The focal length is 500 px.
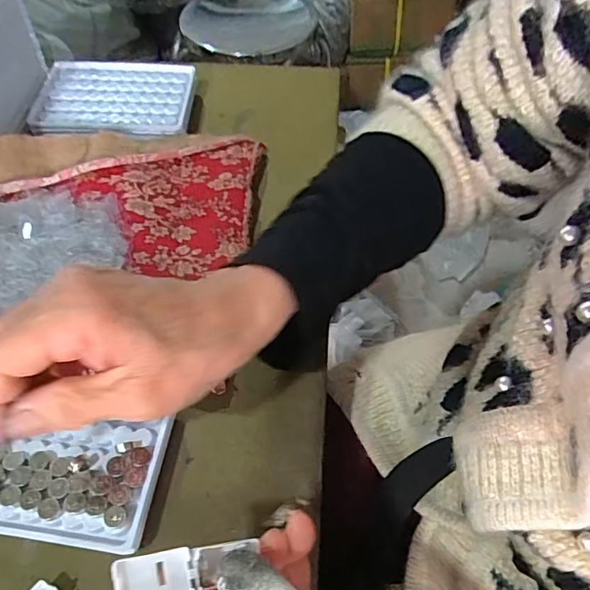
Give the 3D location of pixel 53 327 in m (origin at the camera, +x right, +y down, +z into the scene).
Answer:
(-0.093, 0.014, 0.189)

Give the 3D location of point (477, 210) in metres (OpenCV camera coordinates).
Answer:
(0.115, -0.049, 0.347)

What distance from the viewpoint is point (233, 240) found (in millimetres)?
378

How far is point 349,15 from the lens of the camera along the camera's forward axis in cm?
162.2

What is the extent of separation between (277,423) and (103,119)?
1.031 feet

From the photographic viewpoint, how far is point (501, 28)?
27.9cm

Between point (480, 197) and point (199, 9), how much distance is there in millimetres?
995

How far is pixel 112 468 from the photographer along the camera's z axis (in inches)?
9.94

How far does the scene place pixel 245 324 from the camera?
227 millimetres

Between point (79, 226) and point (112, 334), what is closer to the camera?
point (112, 334)

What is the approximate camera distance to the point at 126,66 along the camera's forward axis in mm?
508

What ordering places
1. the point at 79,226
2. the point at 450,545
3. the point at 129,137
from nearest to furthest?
the point at 450,545 < the point at 79,226 < the point at 129,137

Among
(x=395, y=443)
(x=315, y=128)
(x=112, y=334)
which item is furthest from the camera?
(x=315, y=128)

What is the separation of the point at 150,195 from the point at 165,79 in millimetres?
156

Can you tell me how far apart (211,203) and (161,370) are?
0.22 metres

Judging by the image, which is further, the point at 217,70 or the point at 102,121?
the point at 217,70

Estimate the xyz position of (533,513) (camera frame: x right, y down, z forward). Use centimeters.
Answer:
(9.5, 8.9, 19.3)

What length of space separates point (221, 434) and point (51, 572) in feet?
0.38

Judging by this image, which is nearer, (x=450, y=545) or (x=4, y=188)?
(x=450, y=545)

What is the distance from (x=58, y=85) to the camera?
49.0 centimetres

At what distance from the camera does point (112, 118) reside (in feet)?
1.51

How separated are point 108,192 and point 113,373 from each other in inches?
8.98

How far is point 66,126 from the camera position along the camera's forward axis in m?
0.45
